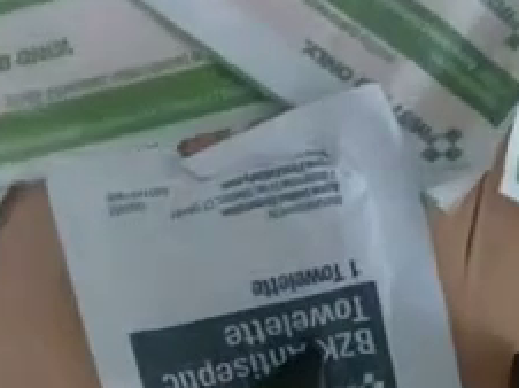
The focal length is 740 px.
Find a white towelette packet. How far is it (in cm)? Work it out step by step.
Location: (262, 308)
Edge pixels: (94, 359), (435, 266)
Span in pixels = sqrt((435 - 94)^2 + (359 - 266)^2) = 353 px
True span: about 4.3 cm
Distance from the camera = focal length * true span / span in pixels = 740 * 4.3 / 353 = 9.0 cm
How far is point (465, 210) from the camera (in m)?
0.089
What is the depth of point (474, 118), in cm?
8.8
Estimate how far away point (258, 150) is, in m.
0.087
